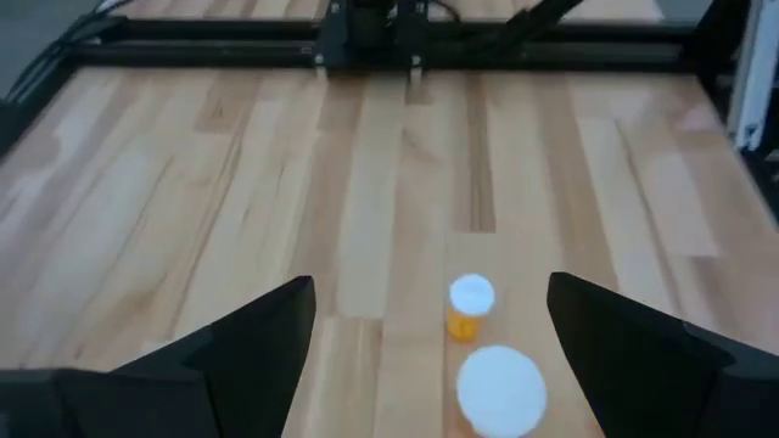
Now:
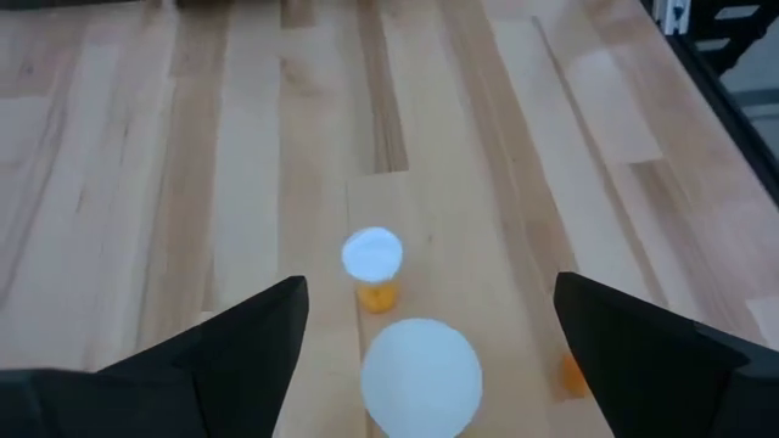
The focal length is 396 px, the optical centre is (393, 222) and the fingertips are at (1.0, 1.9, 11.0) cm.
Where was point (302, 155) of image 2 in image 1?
[413, 207]
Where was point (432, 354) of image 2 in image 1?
[511, 374]
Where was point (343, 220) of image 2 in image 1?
[442, 264]
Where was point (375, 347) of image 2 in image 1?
[467, 365]
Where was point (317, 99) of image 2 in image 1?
[428, 164]
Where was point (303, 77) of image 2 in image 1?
[419, 144]
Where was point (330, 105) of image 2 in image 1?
[438, 170]
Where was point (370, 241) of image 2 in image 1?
[473, 285]
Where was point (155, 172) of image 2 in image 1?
[301, 201]
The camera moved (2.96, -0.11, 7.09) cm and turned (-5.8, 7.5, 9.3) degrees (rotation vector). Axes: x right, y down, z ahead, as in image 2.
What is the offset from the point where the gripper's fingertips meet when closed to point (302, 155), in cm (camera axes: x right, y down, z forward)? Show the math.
Same point in image 1: (413, 207)
Lens distortion: small
Without the rotation = (413, 207) rotated by (5.8, -7.5, -9.3) degrees = (355, 168)
Parallax in x = 355 − 302 = 53 px
Pixels from centre = 355 − 393 = -38 px
Depth = (focal length × move right − pixels from centre × move ahead) / parallax = (396 × 2.96 − (-38) × 7.09) / 53 = (1172.16 − (-269.42)) / 53 = 1441.58 / 53 = 27.2 cm
Right of the camera = (x − centre x) × depth / focal length = (302 − 393) × 27.2 / 396 = -6.3 cm
Down from the camera = (y − centre y) × depth / focal length = (155 − 222) × 27.2 / 396 = -4.6 cm
From the fingertips = (right, down, depth) − fingertips = (-6.3, -4.6, 27.2) − (1.0, 1.9, 11.0) = (-7.3, -6.5, 16.2) cm
If I closed now, would that point be between the fingertips? no
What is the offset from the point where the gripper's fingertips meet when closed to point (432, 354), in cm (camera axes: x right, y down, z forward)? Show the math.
Same point in image 1: (511, 374)
Lens distortion: small
Without the rotation = (511, 374) rotated by (5.8, -7.5, -9.3) degrees = (472, 310)
Parallax in y = 310 − 354 = -44 px
Pixels from centre = 310 − 222 = 88 px
Depth = (focal length × move down − pixels from centre × move ahead) / parallax = (396 × (-0.11) − 88 × 7.09) / (-44) = (-43.56 − 623.92) / (-44) = -667.48 / (-44) = 15.2 cm
Right of the camera = (x − centre x) × depth / focal length = (432 − 393) × 15.2 / 396 = 1.5 cm
Down from the camera = (y − centre y) × depth / focal length = (354 − 222) × 15.2 / 396 = 5.1 cm
From the fingertips = (right, down, depth) − fingertips = (1.5, 5.1, 15.2) − (1.0, 1.9, 11.0) = (0.5, 3.2, 4.2) cm
If I closed now, would that point be between the fingertips? no
